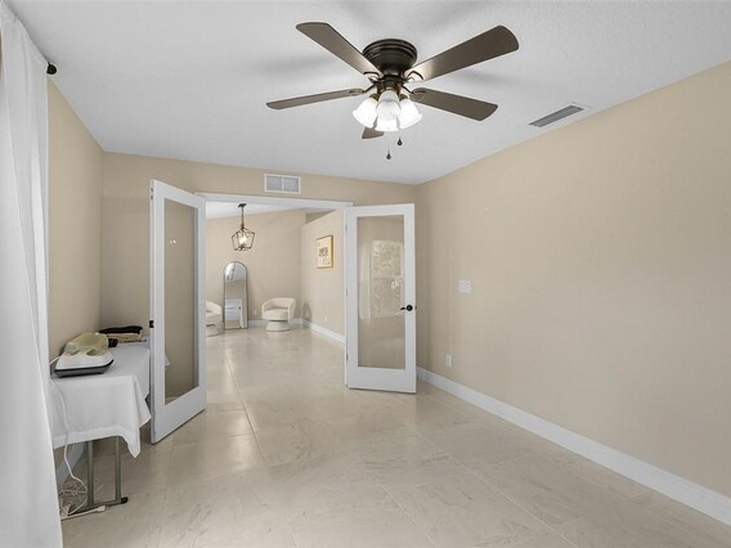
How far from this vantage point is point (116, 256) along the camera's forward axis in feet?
11.7

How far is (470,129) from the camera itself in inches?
124

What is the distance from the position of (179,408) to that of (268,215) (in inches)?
278

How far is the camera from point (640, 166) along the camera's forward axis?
258cm

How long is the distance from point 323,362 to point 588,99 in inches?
187

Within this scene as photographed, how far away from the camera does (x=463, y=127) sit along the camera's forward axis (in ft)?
10.3

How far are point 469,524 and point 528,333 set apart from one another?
5.85ft

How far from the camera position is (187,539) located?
78.5 inches

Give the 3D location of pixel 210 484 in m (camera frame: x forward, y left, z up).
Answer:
(2.52, 1.02, -1.39)

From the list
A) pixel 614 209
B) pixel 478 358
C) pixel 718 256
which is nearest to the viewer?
pixel 718 256

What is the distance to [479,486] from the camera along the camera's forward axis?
8.23 feet

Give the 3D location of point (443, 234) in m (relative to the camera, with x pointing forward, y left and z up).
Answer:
(4.56, -0.92, 0.47)

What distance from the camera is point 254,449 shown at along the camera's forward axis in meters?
3.02

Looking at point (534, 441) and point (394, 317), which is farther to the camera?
point (394, 317)

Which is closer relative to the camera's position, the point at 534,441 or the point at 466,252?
the point at 534,441

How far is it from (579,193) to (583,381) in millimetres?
1445

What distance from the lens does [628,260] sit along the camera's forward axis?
266 cm

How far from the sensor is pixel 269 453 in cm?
295

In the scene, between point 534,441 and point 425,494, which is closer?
point 425,494

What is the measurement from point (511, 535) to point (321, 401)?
242 centimetres

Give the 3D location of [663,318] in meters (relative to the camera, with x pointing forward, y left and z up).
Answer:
(2.48, -1.91, -0.28)

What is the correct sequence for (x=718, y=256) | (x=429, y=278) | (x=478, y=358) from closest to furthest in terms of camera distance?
(x=718, y=256)
(x=478, y=358)
(x=429, y=278)

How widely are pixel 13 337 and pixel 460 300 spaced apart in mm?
3719
